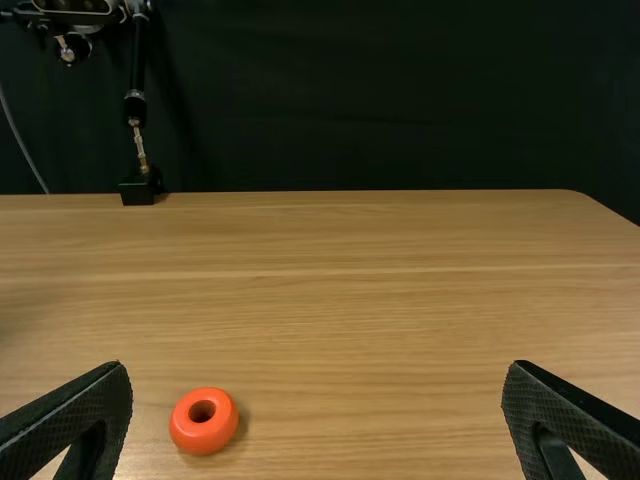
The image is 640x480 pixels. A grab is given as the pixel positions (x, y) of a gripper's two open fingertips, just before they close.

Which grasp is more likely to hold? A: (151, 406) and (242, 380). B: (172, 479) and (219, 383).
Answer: B

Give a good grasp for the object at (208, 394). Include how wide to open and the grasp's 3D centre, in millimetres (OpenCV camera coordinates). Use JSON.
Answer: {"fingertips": [[154, 446], [253, 411]], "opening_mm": 65, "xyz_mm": [-71, 124, 256]}

